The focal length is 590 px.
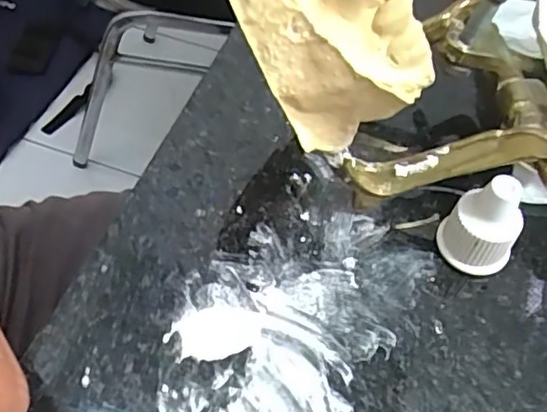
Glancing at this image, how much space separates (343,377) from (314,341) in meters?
0.011

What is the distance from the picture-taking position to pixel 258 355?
14.3 cm

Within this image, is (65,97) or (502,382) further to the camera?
(65,97)

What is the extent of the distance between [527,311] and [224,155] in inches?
3.79

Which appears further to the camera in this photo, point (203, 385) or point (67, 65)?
point (67, 65)

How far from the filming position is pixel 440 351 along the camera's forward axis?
146mm

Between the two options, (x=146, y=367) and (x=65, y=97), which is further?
(x=65, y=97)

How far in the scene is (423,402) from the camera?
13.9 centimetres

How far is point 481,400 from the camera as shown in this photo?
0.457ft

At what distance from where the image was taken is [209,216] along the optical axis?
167mm

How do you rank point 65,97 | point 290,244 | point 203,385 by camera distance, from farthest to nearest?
1. point 65,97
2. point 290,244
3. point 203,385

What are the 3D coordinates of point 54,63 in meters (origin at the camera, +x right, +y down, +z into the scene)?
(-0.518, -0.338, 1.422)

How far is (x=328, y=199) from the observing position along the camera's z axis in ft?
0.564

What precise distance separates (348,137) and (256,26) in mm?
33

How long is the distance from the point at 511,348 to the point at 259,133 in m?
0.096

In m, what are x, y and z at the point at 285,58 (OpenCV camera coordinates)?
(0.003, -0.030, 0.123)

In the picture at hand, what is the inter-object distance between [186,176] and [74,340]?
5.7 centimetres

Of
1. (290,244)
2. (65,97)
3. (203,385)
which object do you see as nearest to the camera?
(203,385)

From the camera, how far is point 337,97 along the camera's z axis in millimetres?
127

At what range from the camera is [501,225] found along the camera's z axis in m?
0.147

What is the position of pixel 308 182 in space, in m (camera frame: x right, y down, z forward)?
(0.010, -0.007, 0.176)

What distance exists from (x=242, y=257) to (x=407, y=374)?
0.170ft

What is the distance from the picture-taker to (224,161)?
0.180 meters
